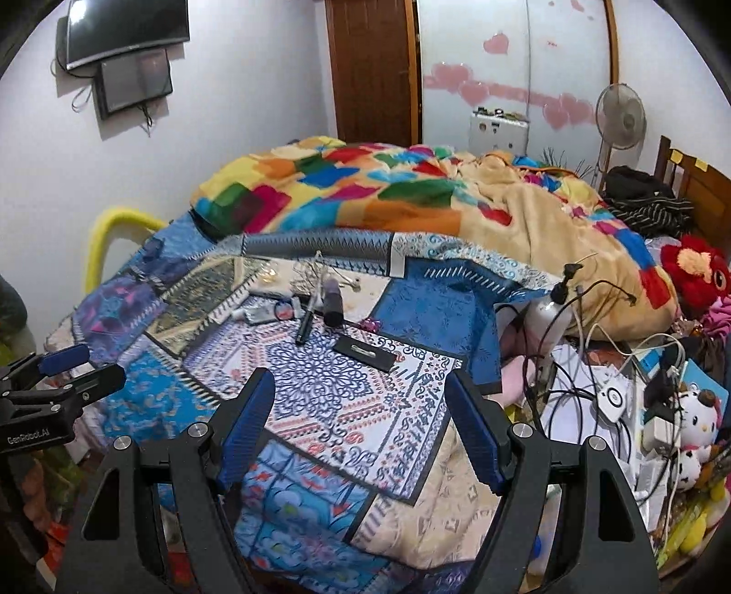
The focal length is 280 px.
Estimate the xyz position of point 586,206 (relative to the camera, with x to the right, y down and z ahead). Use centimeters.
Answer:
(77.9, -32.6, 68.2)

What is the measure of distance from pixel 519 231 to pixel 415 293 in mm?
271

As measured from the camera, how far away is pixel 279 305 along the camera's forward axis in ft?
1.211

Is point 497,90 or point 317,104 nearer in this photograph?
point 497,90

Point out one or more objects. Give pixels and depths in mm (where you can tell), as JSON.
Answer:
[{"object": "white pump bottle", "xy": [546, 319], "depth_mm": 319}, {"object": "quilt", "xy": [338, 393], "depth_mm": 284}, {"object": "standing fan", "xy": [619, 116]}]

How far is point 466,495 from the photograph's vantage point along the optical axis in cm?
21.1

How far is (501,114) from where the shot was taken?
1.227 meters

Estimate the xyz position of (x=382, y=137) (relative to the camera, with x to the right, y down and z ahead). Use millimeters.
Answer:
(244, -1588, 2386)

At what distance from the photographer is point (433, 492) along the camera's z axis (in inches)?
7.85

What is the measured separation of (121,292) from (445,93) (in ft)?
6.721

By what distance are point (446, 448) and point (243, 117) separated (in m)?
1.996

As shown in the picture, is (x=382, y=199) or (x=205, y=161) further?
(x=205, y=161)

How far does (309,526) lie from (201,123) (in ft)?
5.750

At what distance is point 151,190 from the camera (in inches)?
40.34

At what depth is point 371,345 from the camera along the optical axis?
32.2 cm

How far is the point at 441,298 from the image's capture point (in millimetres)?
375

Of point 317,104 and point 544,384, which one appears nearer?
point 544,384

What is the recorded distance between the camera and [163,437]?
255 millimetres
